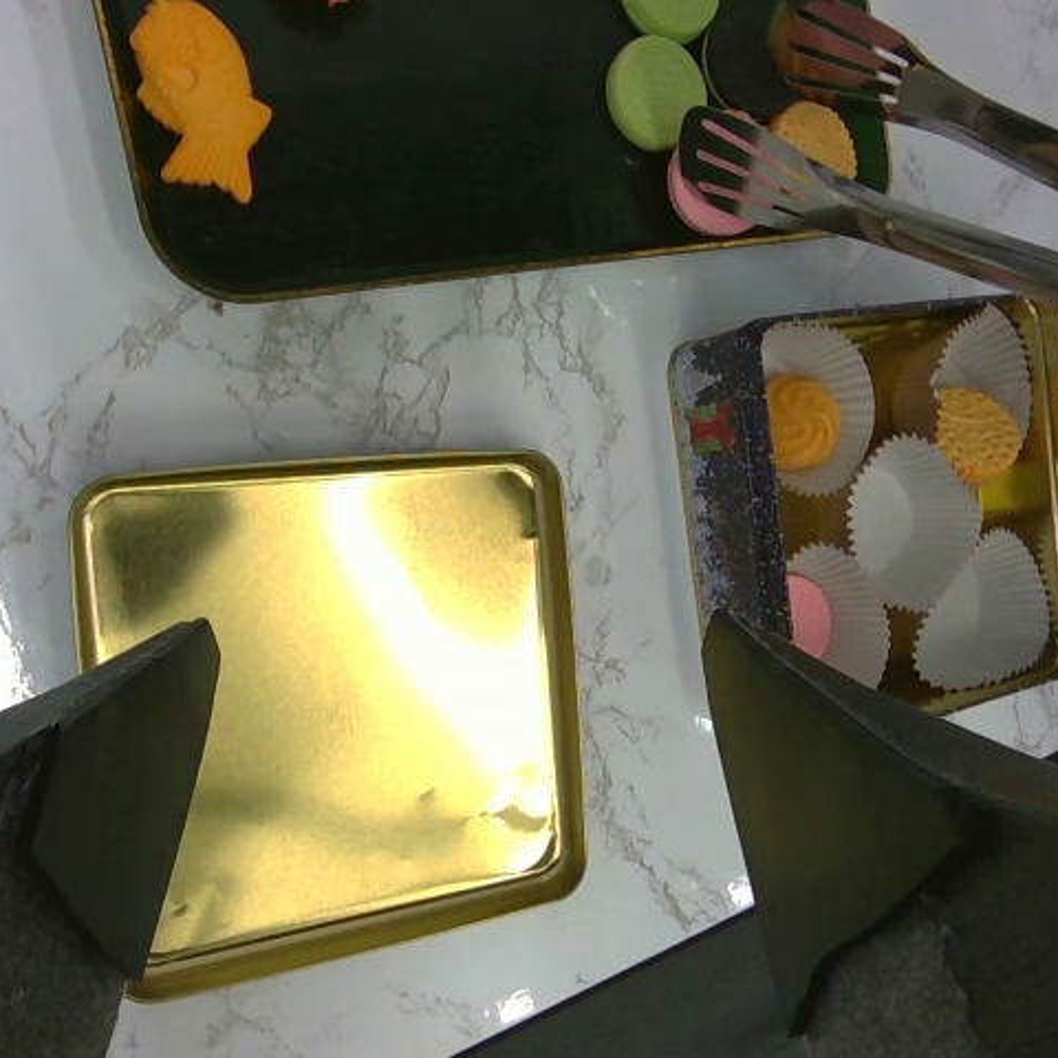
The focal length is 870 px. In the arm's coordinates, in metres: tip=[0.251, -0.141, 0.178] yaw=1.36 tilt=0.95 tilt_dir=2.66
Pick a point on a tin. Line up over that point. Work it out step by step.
Tin: pixel (1048, 474)
Going straight down, the gripper lands at: (295, 598)
Gap right in the picture ≈ 0.332 m
Gap up in the picture ≈ 0.050 m
Picture right, in the arm's axes = (cos(yaw), sin(yaw)) = (cos(1.36), sin(1.36)) = (0.209, 0.978)
Picture up, in the arm's axes = (-sin(yaw), cos(yaw)) = (-0.978, 0.209)
Move = gap right × picture right + gap up × picture up = 0.332 × (0.209, 0.978) + 0.050 × (-0.978, 0.209) = (0.020, 0.335) m
Goal = tip + move = (0.251, -0.141) + (0.020, 0.335) = (0.271, 0.194) m
Distance to move = √(0.020² + 0.335²) = 0.336 m
Lined up before moving (within 0.02 m)? 0.336 ≥ 0.02, so no
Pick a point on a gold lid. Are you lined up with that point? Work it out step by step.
Gold lid: pixel (325, 684)
Going straight down, the gripper lands at: (295, 598)
Gap right in the picture ≈ 0.011 m
Gap up in the picture ≈ -0.031 m
Picture right, in the arm's axes = (cos(yaw), sin(yaw)) = (cos(1.36), sin(1.36)) = (0.209, 0.978)
Picture up, in the arm's axes = (-sin(yaw), cos(yaw)) = (-0.978, 0.209)
Move = gap right × picture right + gap up × picture up = 0.011 × (0.209, 0.978) + (-0.031) × (-0.978, 0.209) = (0.033, 0.004) m
Goal = tip + move = (0.251, -0.141) + (0.033, 0.004) = (0.284, -0.137) m
Distance to move = √(0.033² + 0.004²) = 0.033 m
Lined up (within 0.02 m)? 0.033 ≥ 0.02, so no
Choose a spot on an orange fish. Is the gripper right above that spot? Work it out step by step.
Orange fish: pixel (199, 104)
Going straight down, the gripper lands at: (295, 598)
Gap right in the picture ≈ -0.035 m
Gap up in the picture ≈ 0.160 m
Picture right, in the arm's axes = (cos(yaw), sin(yaw)) = (cos(1.36), sin(1.36)) = (0.209, 0.978)
Picture up, in the arm's axes = (-sin(yaw), cos(yaw)) = (-0.978, 0.209)
Move = gap right × picture right + gap up × picture up = -0.035 × (0.209, 0.978) + 0.160 × (-0.978, 0.209) = (-0.164, -0.001) m
Goal = tip + move = (0.251, -0.141) + (-0.164, -0.001) = (0.087, -0.142) m
Distance to move = √((-0.164)² + (-0.001)²) = 0.164 m
Lined up (within 0.02 m)? 0.164 ≥ 0.02, so no
